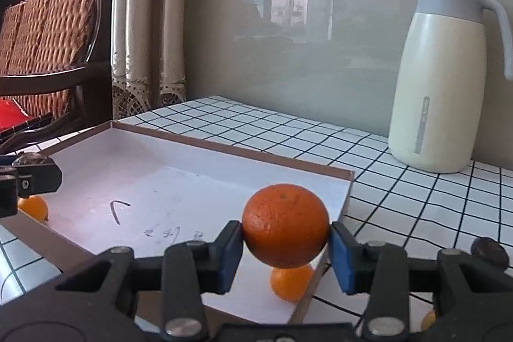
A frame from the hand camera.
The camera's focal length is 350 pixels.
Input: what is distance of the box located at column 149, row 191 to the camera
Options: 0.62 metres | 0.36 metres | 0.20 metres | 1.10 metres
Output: 0.36 metres
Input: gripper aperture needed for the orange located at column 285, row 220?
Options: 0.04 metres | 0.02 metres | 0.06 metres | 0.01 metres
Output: 0.04 metres
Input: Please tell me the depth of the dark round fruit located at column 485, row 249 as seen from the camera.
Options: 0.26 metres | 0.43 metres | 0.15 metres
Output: 0.26 metres
